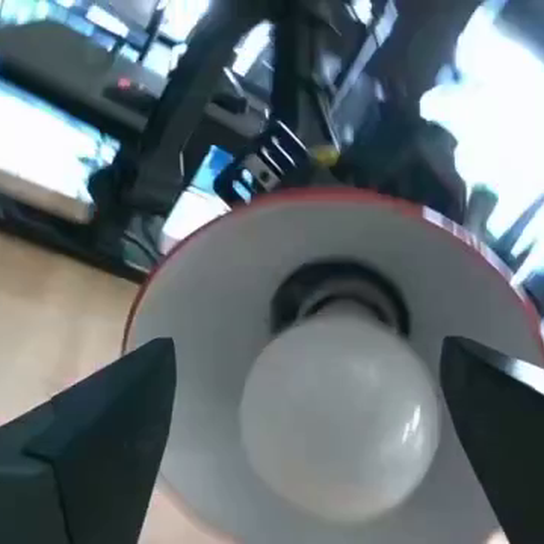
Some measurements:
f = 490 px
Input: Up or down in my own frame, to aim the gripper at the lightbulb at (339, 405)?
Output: Down.
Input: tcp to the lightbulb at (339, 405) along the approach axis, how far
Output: Roughly 1.4 cm.
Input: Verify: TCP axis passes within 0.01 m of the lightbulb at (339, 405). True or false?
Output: False.
